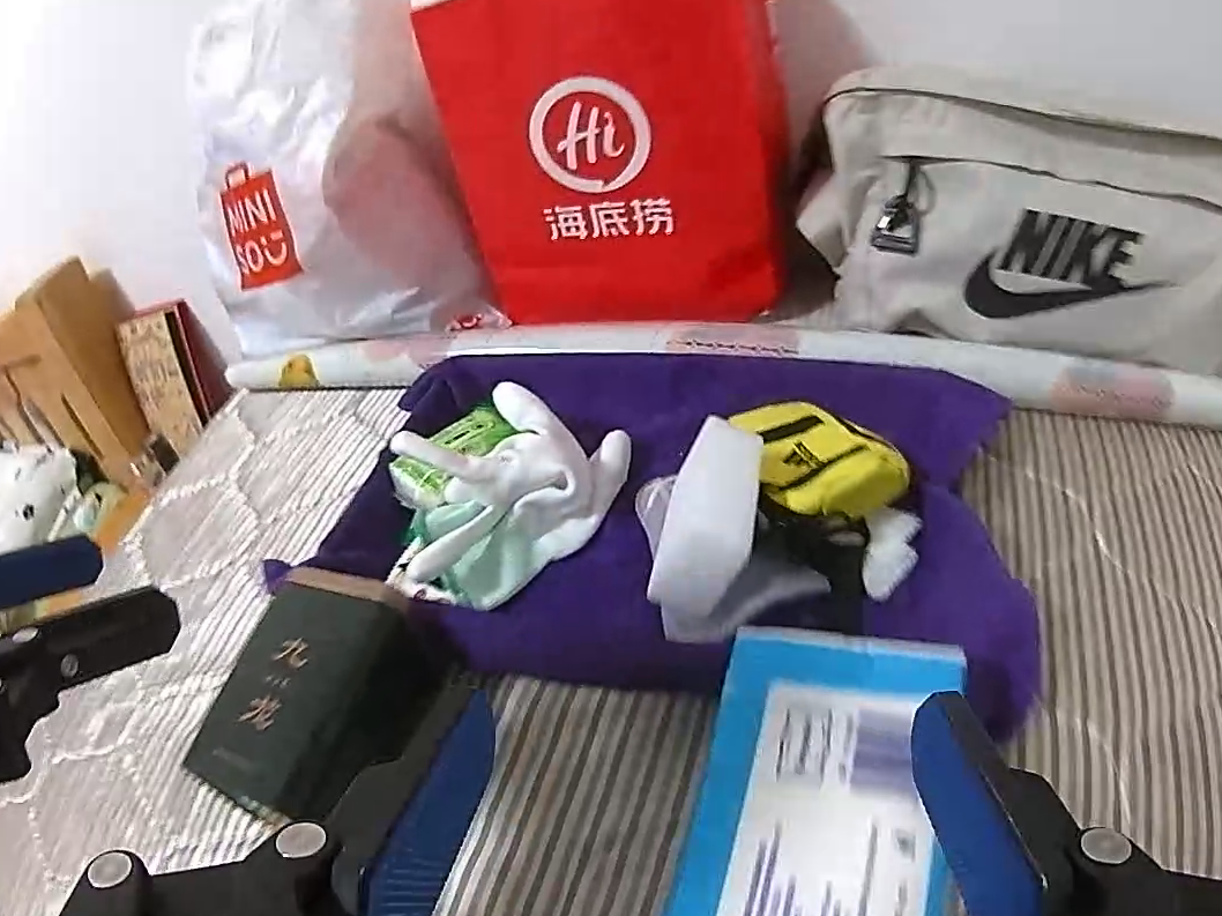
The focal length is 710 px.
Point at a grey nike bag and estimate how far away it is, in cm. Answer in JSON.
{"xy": [988, 216], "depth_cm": 38.5}
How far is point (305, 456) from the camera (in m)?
0.479
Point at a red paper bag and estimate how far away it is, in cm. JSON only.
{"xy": [609, 101], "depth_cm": 40.0}
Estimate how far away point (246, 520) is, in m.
0.441
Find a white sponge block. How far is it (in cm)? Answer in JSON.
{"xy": [705, 544], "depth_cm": 30.1}
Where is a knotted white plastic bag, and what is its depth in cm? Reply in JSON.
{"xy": [333, 221], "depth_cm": 43.3}
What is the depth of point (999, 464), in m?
0.395
